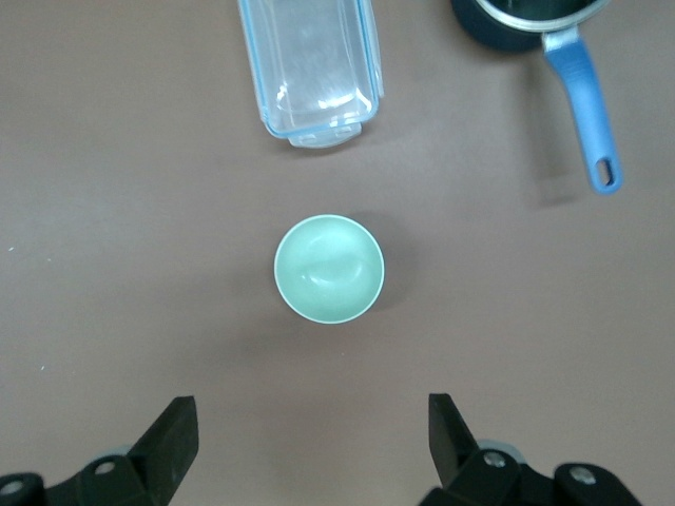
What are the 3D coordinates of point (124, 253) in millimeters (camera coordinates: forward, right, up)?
(569, -302, 2)

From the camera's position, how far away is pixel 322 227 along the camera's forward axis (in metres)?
0.522

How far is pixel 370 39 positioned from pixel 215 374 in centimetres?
48.4

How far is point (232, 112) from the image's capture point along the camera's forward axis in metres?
0.527

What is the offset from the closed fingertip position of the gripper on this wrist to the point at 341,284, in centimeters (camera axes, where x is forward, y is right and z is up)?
(37.7, 1.2, 2.1)

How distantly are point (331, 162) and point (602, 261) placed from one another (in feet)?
1.198

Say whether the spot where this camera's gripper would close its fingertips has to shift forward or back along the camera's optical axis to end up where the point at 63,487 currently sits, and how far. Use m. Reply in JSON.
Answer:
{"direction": "back", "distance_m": 0.059}

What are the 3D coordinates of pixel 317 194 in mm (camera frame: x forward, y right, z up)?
(534, -29, 79)

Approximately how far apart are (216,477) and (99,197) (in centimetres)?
44.0

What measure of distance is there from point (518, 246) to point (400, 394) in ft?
0.832

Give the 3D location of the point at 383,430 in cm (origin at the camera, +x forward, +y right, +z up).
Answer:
(57.0, 6.1, -24.7)

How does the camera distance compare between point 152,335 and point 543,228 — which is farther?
point 152,335

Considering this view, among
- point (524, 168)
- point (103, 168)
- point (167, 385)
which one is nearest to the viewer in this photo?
point (524, 168)

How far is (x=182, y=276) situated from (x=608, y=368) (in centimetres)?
58.2

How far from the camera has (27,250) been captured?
1.907 feet

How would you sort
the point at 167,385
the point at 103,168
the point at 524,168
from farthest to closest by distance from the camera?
the point at 167,385 > the point at 103,168 > the point at 524,168

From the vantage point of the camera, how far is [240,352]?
575 mm

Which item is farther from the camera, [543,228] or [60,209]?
[60,209]

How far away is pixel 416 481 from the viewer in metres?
0.575

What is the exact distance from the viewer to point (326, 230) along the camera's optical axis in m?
0.529

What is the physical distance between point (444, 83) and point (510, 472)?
48.5 cm

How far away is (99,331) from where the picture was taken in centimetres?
59.0

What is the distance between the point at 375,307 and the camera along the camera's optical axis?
548 millimetres

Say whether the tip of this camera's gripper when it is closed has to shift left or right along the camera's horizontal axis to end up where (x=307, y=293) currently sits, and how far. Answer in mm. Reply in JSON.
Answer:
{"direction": "left", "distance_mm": 32}

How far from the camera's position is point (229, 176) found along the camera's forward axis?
1.772 ft

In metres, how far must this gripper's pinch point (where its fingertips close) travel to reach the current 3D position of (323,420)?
0.449
